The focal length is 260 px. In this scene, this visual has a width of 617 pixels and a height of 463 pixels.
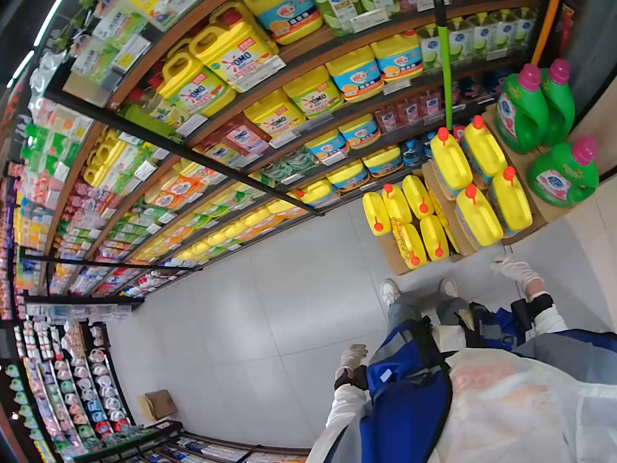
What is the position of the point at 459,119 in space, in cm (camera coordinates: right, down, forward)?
(72.2, -56.1, 105.4)

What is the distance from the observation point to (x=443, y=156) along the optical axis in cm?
66.0

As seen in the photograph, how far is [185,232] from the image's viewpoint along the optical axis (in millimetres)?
1495

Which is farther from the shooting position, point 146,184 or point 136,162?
point 146,184

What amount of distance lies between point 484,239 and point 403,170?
0.904 metres

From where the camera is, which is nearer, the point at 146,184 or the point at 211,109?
the point at 211,109

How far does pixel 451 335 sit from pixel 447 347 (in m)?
0.038

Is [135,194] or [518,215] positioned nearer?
[518,215]

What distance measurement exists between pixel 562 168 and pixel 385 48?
0.613 meters

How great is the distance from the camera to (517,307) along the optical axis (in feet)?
1.286

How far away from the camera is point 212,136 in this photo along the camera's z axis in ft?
2.684

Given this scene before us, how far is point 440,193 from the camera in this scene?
2.864 ft

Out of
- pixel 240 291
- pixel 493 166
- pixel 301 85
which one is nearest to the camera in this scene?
pixel 493 166

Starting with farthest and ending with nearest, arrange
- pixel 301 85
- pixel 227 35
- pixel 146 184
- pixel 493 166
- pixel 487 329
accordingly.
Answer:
pixel 146 184 > pixel 301 85 > pixel 493 166 > pixel 227 35 > pixel 487 329

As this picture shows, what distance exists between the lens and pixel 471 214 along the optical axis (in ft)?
2.023

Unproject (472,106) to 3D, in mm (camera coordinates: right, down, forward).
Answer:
(716, -580, 920)

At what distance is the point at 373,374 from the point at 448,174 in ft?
1.869

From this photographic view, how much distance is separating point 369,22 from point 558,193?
0.742m

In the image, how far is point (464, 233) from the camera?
790 mm

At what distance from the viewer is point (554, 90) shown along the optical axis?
0.414 meters

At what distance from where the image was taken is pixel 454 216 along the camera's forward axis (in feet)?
2.747

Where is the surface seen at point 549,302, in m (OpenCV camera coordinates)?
(0.487, 0.151, 0.357)

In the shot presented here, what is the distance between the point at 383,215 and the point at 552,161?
0.668 meters
